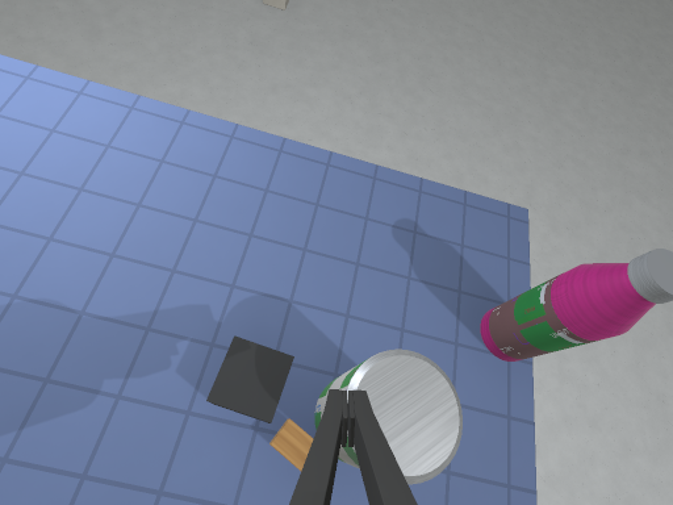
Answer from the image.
The can near (x=406, y=410) or the spot at pixel (x=91, y=19): which one is nearer the camera?
the can near (x=406, y=410)
Which is more close to camera, the bottle near (x=579, y=307) or the spot at pixel (x=53, y=92)?
the bottle near (x=579, y=307)
Tell me how much more distant the spot at pixel (x=104, y=37) is than the block near (x=292, y=443). Use m. No need to be exact.
1.2 meters
